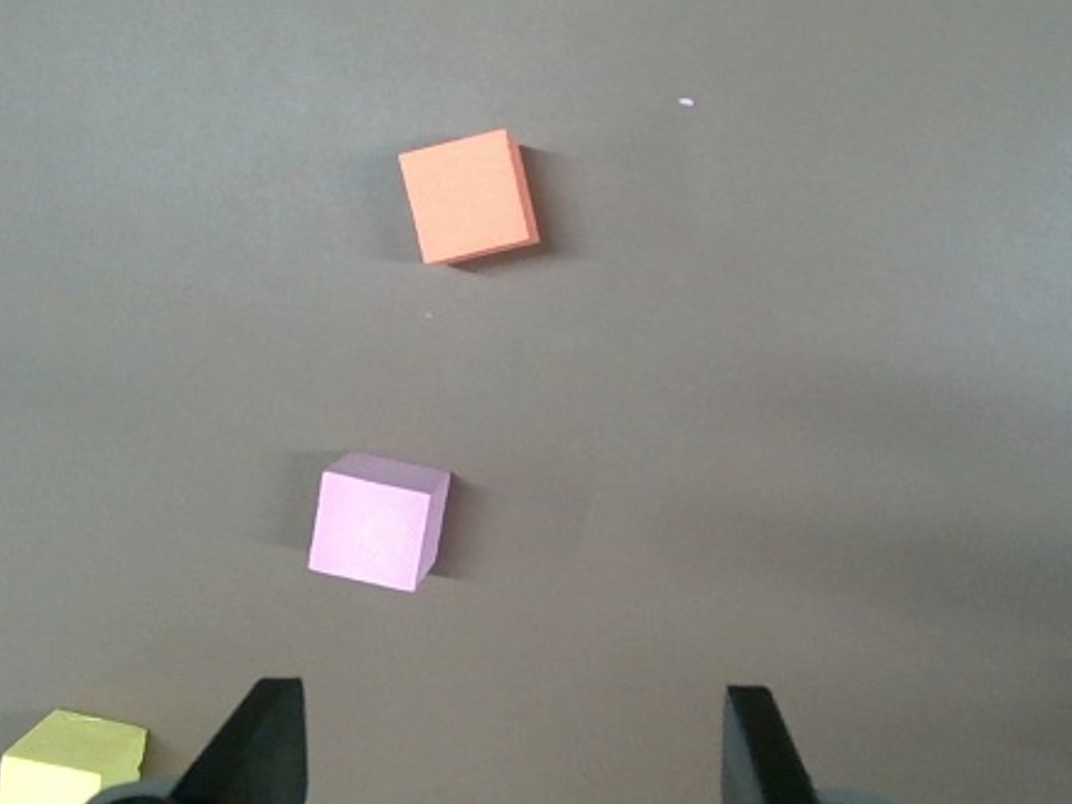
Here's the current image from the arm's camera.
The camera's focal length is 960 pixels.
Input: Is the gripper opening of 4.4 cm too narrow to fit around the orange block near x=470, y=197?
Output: yes
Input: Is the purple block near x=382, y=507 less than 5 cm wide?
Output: no
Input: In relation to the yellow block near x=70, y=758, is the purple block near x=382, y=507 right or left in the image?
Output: right
